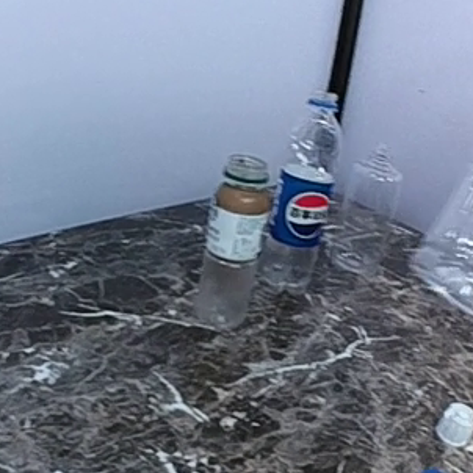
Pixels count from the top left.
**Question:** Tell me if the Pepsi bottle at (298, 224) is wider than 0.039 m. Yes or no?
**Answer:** Yes

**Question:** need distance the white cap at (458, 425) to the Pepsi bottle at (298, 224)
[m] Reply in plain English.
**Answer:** Around 0.265 m.

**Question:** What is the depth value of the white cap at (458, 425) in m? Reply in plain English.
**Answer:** It's roughly 0.405 m from the lens.

